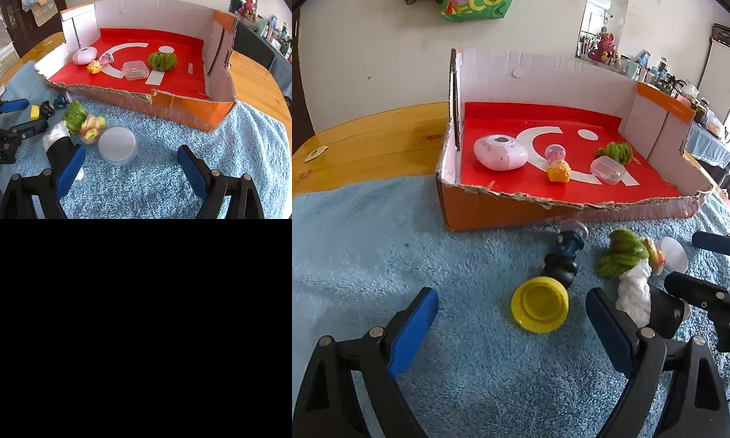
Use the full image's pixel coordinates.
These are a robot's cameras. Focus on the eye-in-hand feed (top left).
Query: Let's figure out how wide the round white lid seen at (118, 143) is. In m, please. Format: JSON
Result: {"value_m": 0.038}
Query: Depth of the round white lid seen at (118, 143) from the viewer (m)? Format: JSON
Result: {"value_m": 0.116}
